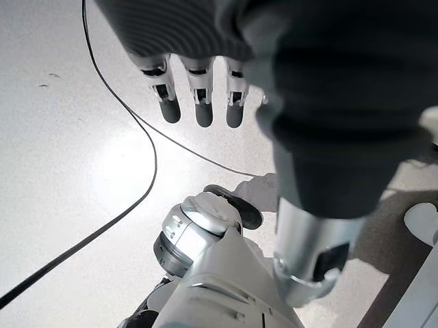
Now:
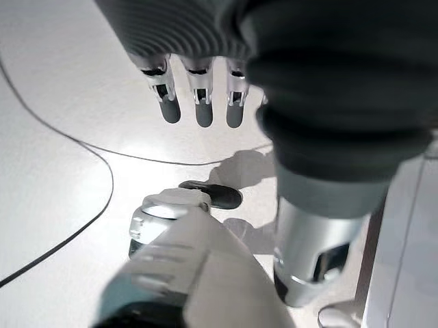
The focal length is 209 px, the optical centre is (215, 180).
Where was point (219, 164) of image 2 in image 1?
[252, 179]
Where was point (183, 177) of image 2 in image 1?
[211, 178]
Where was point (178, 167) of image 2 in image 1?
[213, 168]
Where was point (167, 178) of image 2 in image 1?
[198, 174]
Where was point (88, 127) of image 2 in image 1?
[143, 100]
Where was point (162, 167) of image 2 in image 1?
[197, 162]
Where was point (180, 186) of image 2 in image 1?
[209, 188]
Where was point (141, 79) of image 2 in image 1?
hidden
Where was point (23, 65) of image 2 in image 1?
[105, 23]
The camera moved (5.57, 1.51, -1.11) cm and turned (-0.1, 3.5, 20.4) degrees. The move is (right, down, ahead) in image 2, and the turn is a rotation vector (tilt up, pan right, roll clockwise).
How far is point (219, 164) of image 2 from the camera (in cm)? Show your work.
Match in image 1: (252, 179)
Lens distortion: small
With the camera's turn undone = (252, 179) rotated by (0.1, -3.5, -20.4) degrees = (237, 168)
Parallax in x = 237 - 219 = 18 px
Pixels from centre = 237 - 215 = 22 px
Depth = (focal length · move right - pixels from centre · move ahead) / parallax = (209 · 5.57 - 22 · (-1.11)) / 18 = (1164.13 - (-24.42)) / 18 = 1188.55 / 18 = 66.0 cm
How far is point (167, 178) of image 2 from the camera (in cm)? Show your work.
Match in image 1: (198, 174)
Lens distortion: small
With the camera's turn undone = (198, 174) rotated by (0.1, -3.5, -20.4) degrees = (184, 182)
Parallax in x = 184 - 167 = 17 px
Pixels from centre = 184 - 215 = -31 px
Depth = (focal length · move right - pixels from centre · move ahead) / parallax = (209 · 5.57 - (-31) · (-1.11)) / 17 = (1164.13 - 34.41) / 17 = 1129.72 / 17 = 66.5 cm
